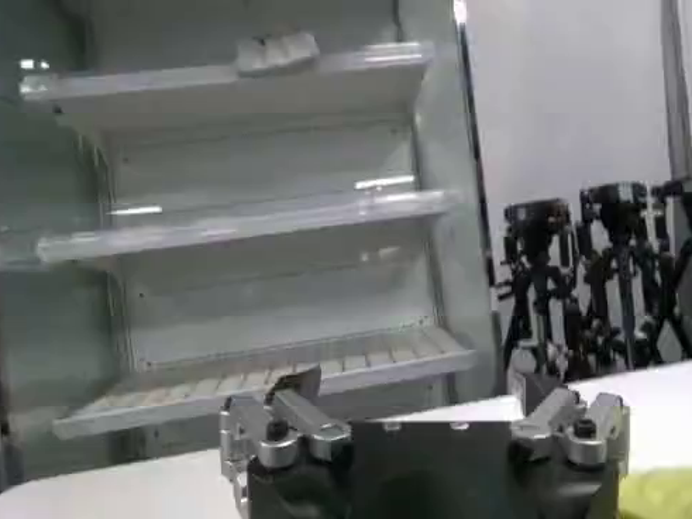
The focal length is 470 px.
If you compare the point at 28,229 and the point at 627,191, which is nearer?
the point at 28,229

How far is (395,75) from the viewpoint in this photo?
112.0 cm

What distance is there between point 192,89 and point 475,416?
3.032 feet

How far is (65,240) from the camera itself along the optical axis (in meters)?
1.017

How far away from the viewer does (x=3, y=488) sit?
0.891m

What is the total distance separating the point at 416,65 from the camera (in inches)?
42.17

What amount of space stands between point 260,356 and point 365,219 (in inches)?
20.21

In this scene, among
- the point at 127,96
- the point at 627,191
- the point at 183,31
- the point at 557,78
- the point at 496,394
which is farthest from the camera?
the point at 557,78

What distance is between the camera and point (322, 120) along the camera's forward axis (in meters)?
1.392

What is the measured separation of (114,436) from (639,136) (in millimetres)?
2013

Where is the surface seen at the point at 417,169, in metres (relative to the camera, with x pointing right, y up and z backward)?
(0.221, 0.272, -1.406)

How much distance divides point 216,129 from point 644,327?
1395 millimetres

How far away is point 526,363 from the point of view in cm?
126.0

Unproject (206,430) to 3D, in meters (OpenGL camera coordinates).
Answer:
(-0.391, -0.485, -1.349)

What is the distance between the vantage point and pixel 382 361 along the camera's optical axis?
1082 mm

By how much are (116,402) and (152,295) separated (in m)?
0.362

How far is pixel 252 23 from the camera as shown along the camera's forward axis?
55.98 inches

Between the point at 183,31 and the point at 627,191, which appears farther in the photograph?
the point at 183,31

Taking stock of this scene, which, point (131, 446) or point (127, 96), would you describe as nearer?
point (127, 96)

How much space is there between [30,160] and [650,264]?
5.371 ft

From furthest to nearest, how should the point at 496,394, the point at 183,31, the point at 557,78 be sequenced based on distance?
the point at 557,78, the point at 183,31, the point at 496,394

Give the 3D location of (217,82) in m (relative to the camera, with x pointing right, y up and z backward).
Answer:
(-0.276, 0.385, -1.045)

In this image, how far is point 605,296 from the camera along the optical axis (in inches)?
46.32
